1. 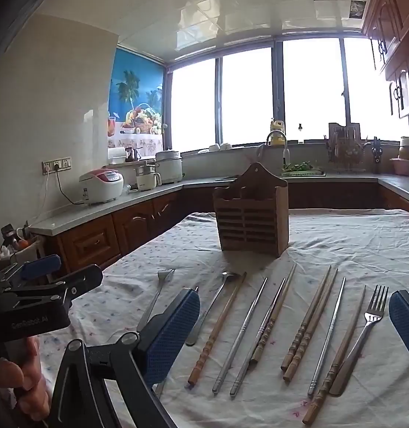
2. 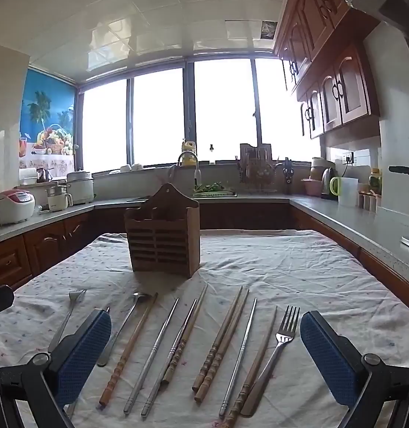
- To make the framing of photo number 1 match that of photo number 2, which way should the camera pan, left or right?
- Right.
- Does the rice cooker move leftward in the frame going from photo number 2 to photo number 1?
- No.
